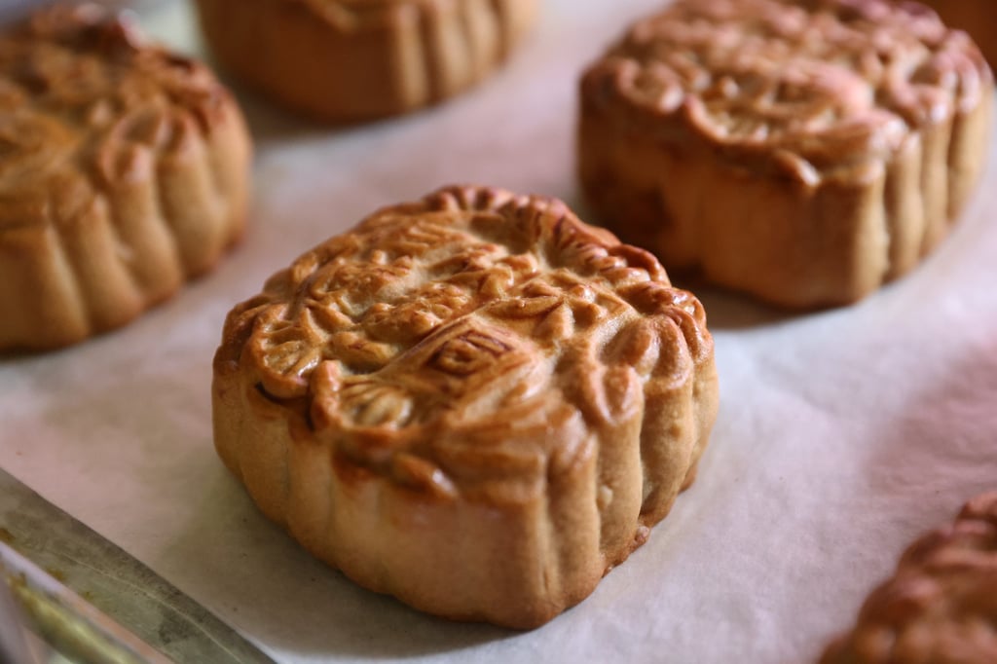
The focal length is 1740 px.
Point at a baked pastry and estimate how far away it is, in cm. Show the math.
Position in the image: (467, 403)
Edges: (216, 403), (715, 403)
Size in pixels = 715 - 216 = 499 px
Physical size ≈ 8.2 cm
Distance from the camera = focal length * physical size / size in pixels = 1740 * 8.2 / 499 = 28.6 cm
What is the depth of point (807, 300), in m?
0.35
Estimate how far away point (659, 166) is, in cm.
35.3
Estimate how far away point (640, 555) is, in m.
0.30
